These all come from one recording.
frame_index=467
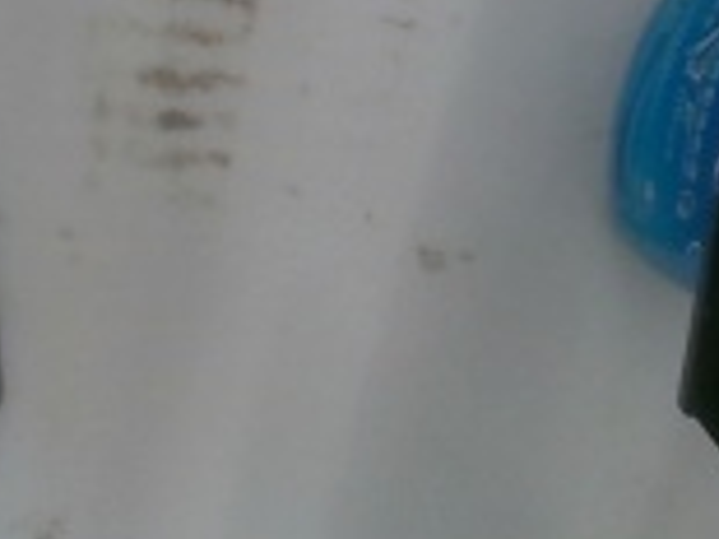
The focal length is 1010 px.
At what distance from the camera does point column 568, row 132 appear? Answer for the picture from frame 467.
Roughly 28.0 centimeters
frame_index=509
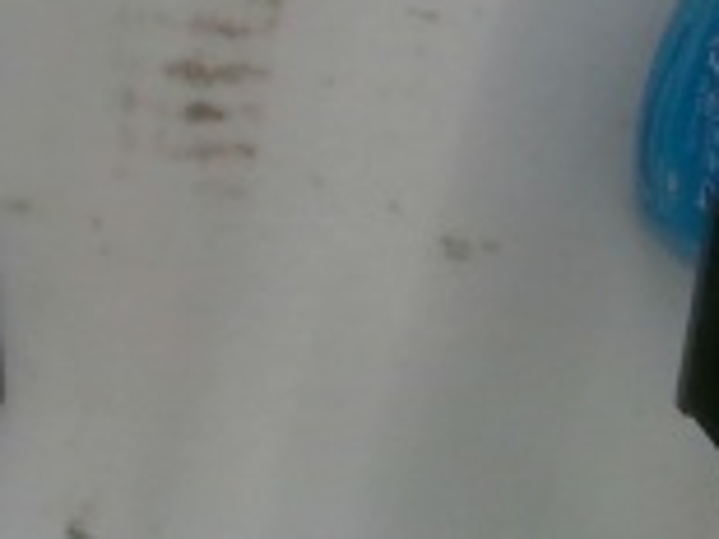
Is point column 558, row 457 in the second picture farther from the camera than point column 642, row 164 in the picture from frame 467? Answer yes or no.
Yes
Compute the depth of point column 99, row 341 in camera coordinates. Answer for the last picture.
Roughly 29.2 centimeters
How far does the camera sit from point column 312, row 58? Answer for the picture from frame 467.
Roughly 27.0 centimeters
